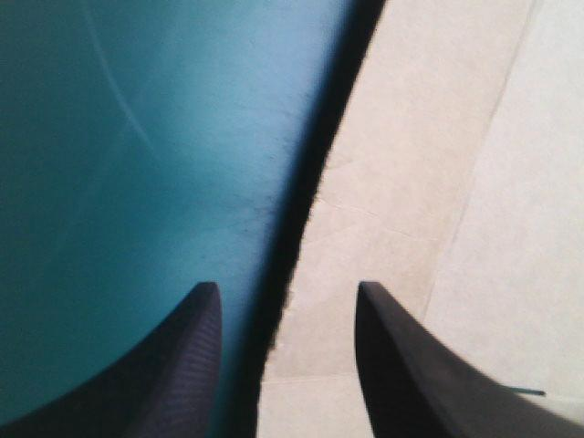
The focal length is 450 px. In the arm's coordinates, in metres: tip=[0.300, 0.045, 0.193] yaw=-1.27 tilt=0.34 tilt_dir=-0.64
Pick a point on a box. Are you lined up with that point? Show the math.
Box: pixel (437, 182)
Spot straight below the gripper: (227, 224)
Gap right in the picture ≈ 0.121 m
Gap up in the picture ≈ 0.014 m
Picture right, in the arm's axes = (cos(yaw), sin(yaw)) = (cos(-1.27), sin(-1.27)) = (0.296, -0.955)
Picture up, in the arm's axes = (-sin(yaw), cos(yaw)) = (0.955, 0.296)
Move = gap right * picture right + gap up * picture up = 0.121 * (0.296, -0.955) + 0.014 * (0.955, 0.296) = (0.049, -0.111) m
Goal = tip + move = (0.300, 0.045) + (0.049, -0.111) = (0.349, -0.066) m
Length of the move = sqrt(0.049^2 + (-0.111)^2) = 0.121 m
Lined up (within 0.02 m)? 0.121 >= 0.02, so no
